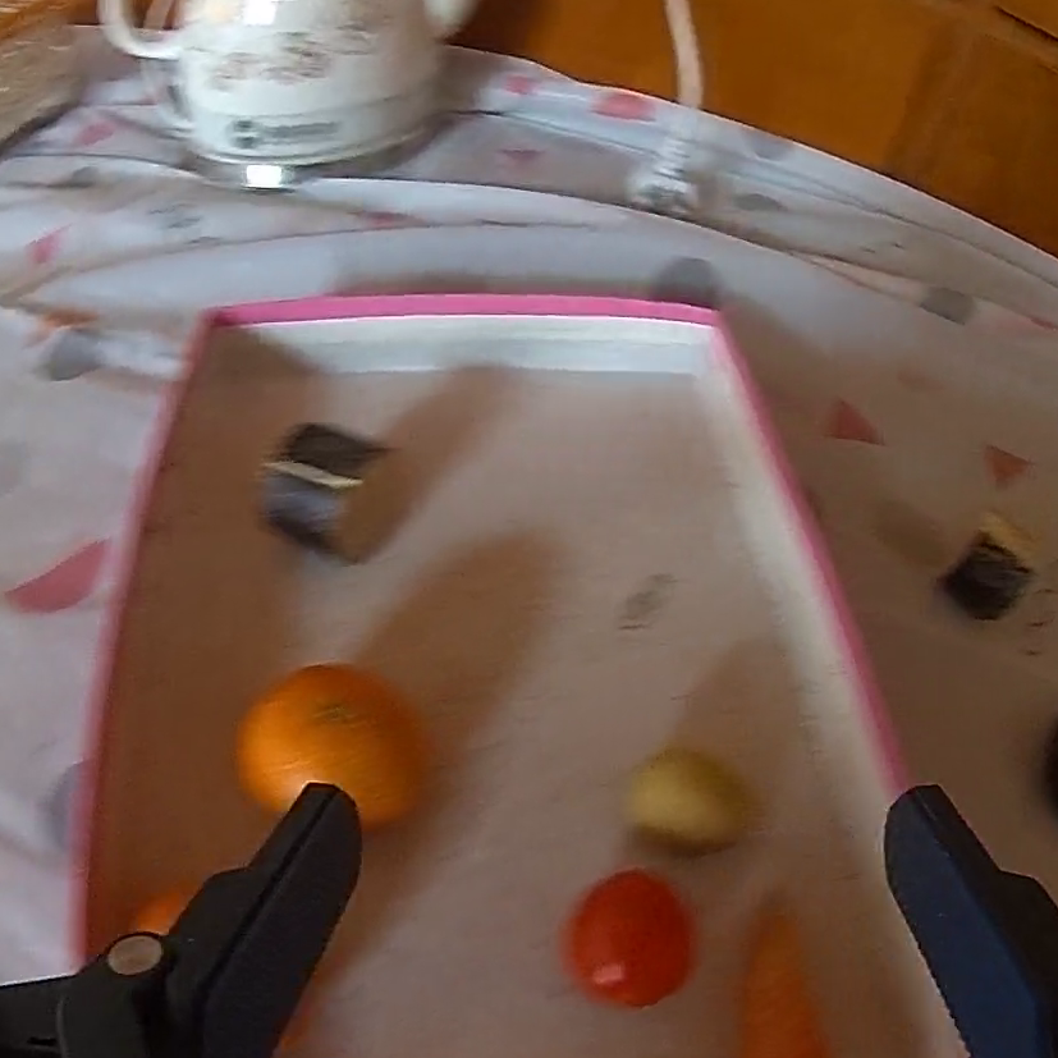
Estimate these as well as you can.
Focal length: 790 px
What does the pale yellow fruit at [690, 802] measure across?
In reality, the pale yellow fruit at [690, 802] is 0.030m wide.
From where this photo was taken, how far away is the pale yellow fruit at [690, 802]?
The range from the camera to the pale yellow fruit at [690, 802] is 0.179m.
Estimate the distance from the camera to the orange at [334, 722].
The orange at [334, 722] sits 0.159m from the camera.
The pale yellow fruit at [690, 802] is how far from the orange at [334, 722]?
The distance from the orange at [334, 722] to the pale yellow fruit at [690, 802] is 0.083m.
